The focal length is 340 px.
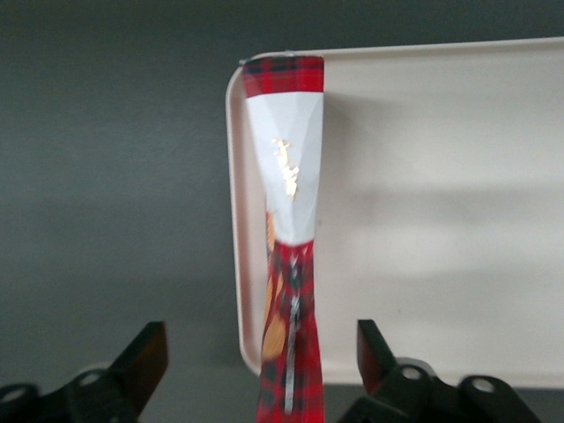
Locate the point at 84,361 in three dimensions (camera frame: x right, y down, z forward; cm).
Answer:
(-18.8, 13.7, 31.9)

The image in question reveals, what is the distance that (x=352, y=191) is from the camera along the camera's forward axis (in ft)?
0.882

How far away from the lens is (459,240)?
26.8cm

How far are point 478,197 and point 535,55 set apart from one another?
10.6 centimetres

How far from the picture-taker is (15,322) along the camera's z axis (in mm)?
318

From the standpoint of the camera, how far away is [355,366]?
0.292m

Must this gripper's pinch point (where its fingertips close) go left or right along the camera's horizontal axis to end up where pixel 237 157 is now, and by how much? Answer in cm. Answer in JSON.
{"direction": "left", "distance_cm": 2.5}

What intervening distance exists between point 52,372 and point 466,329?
37.8 cm

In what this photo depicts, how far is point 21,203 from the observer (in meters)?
0.297

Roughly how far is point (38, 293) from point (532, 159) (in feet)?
1.411

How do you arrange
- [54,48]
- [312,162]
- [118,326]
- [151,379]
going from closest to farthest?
[151,379] → [312,162] → [54,48] → [118,326]

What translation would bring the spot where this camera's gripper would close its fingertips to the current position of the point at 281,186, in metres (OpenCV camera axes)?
(0.011, -0.067, 0.004)

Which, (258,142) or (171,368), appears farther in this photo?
(171,368)

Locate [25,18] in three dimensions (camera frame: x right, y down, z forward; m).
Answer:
(-0.204, -0.156, 0.270)

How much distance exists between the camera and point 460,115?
0.253 m

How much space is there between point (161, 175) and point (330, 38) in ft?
0.559

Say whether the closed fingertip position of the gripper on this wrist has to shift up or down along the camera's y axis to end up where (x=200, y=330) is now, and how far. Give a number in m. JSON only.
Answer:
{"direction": "down", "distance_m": 0.049}

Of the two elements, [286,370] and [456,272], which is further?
[456,272]

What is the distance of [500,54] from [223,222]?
0.242 m

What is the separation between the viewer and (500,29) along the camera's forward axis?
0.242 meters

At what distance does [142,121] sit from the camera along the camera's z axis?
276mm

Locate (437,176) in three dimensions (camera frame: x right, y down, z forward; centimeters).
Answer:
(11.8, -3.0, 26.2)

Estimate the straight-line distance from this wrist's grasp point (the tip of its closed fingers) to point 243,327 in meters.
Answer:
0.139

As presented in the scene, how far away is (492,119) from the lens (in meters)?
0.252

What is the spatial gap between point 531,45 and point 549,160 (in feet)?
0.274

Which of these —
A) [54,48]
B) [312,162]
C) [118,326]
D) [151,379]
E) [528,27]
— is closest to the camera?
[151,379]

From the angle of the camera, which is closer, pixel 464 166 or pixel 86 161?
pixel 464 166
